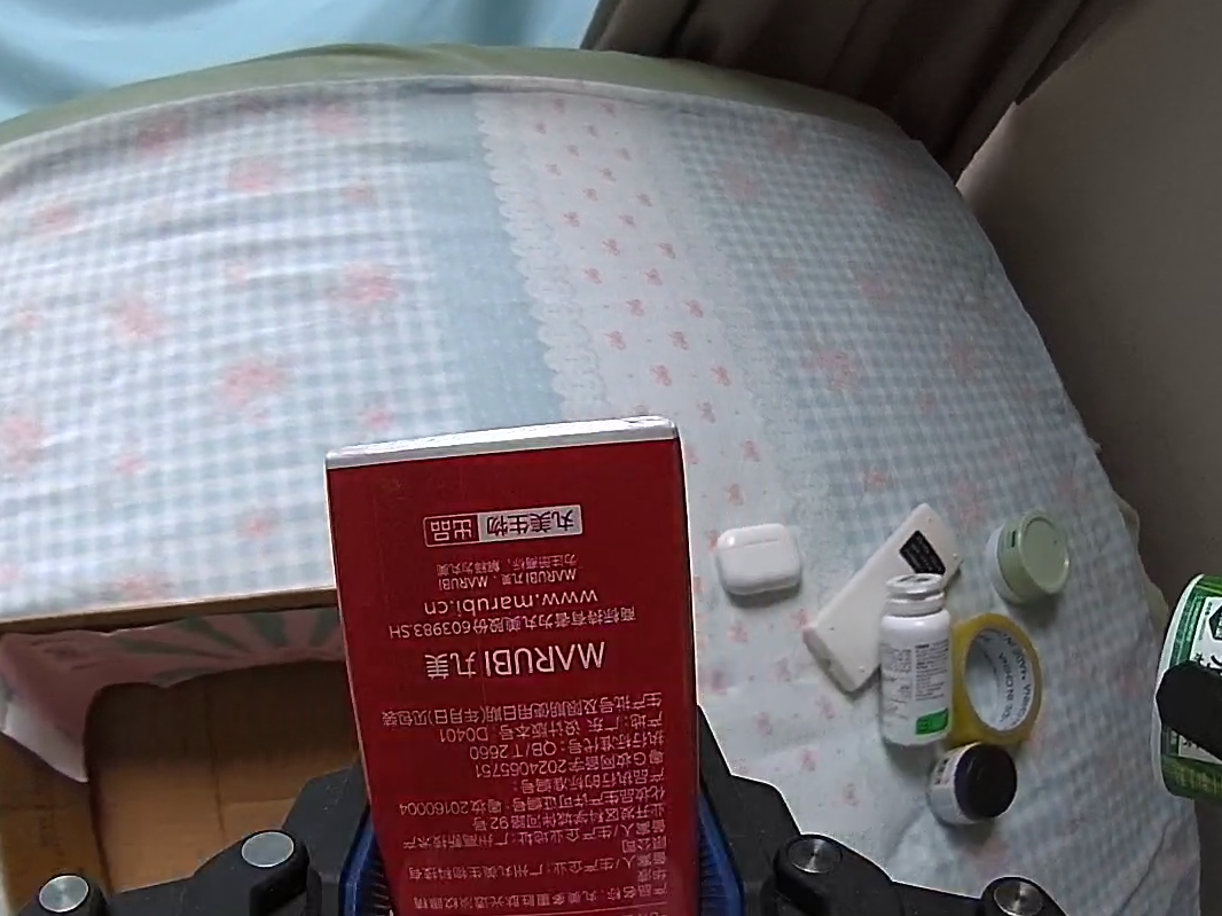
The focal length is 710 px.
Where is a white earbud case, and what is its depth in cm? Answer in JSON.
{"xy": [758, 562], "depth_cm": 43.4}
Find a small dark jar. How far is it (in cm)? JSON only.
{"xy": [972, 781], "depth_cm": 37.8}
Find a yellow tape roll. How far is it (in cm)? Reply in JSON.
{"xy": [997, 684], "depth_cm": 45.6}
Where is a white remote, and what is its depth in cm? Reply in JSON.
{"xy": [879, 596], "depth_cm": 44.3}
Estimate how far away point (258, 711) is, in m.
0.35
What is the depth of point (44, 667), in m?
0.28
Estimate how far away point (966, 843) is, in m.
0.40
